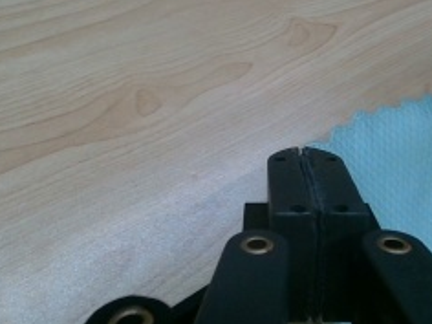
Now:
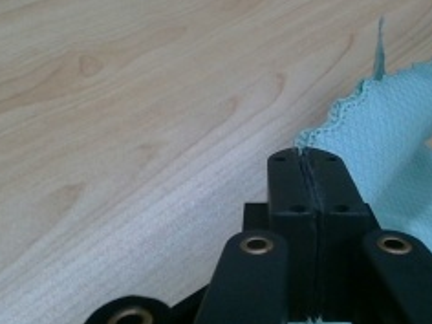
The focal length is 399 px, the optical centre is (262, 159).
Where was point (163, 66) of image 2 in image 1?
[226, 109]
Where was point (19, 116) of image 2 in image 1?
[69, 159]
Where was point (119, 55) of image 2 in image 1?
[179, 93]
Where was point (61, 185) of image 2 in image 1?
[111, 249]
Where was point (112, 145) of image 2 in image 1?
[168, 202]
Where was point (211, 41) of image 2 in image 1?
[277, 81]
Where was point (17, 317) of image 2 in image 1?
out of view
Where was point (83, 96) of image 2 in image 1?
[139, 139]
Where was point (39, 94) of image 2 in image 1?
[92, 133]
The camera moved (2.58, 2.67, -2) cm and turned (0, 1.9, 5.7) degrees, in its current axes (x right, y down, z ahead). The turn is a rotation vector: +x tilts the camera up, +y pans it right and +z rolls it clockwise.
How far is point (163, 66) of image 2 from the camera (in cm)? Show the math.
Match in image 1: (226, 109)
Lens distortion: small
Without the rotation = (226, 109) rotated by (0, -1.9, -5.7) degrees = (208, 113)
Shift in y = 113 - 66 = 47 px
Pixels from centre = 113 - 159 = -46 px
Depth = (focal length × move down - pixels from centre × move ahead) / shift = (399 × 2.67 - (-46) × (-2)) / 47 = (1065.33 - 92) / 47 = 973.33 / 47 = 20.7 cm
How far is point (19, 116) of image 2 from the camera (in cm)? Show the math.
Match in image 1: (69, 159)
Lens distortion: small
Without the rotation = (69, 159) rotated by (0, -1.9, -5.7) degrees = (53, 179)
Shift in y = 179 - 116 = 63 px
Pixels from centre = 179 - 159 = 20 px
Depth = (focal length × move down - pixels from centre × move ahead) / shift = (399 × 2.67 - 20 × (-2)) / 63 = (1065.33 - (-40)) / 63 = 1105.33 / 63 = 17.5 cm
